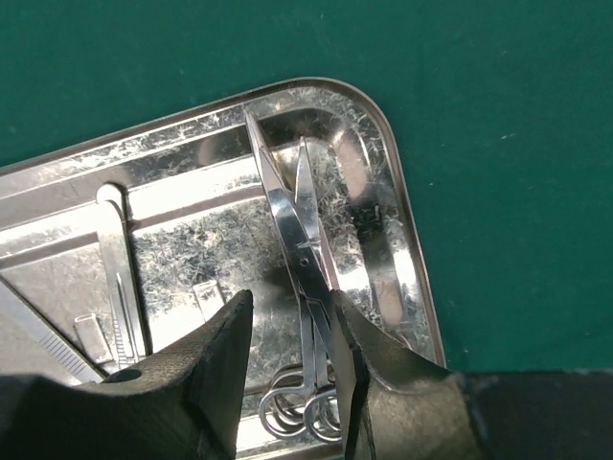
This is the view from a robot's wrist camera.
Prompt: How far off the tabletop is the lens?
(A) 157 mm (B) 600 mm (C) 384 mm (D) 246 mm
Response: A

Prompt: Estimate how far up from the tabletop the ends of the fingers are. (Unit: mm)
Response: 17 mm.

